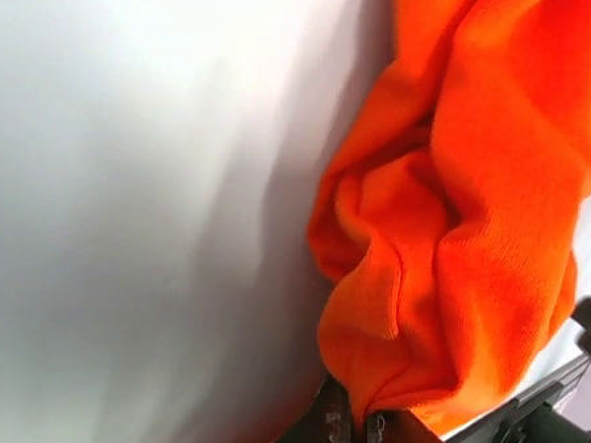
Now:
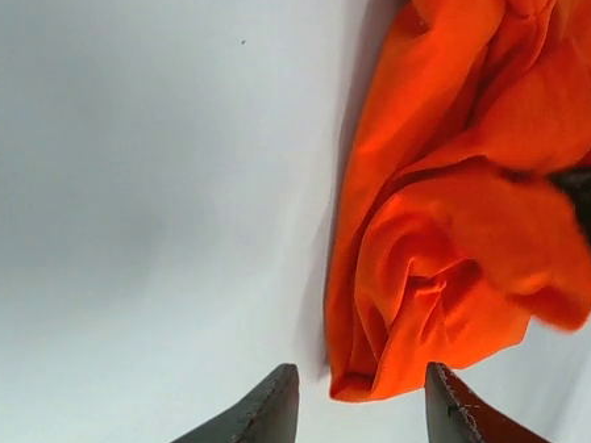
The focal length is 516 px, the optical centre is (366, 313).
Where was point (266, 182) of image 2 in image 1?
out of view
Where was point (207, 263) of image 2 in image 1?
out of view
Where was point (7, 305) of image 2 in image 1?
out of view
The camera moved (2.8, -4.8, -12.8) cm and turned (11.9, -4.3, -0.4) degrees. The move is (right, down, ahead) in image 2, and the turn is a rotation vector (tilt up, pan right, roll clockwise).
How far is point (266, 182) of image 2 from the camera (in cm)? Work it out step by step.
In image 1: out of view, so can't triangulate
Depth ~ 18.5 cm
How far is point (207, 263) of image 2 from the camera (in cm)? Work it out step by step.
In image 1: out of view, so can't triangulate
Depth ~ 18.1 cm
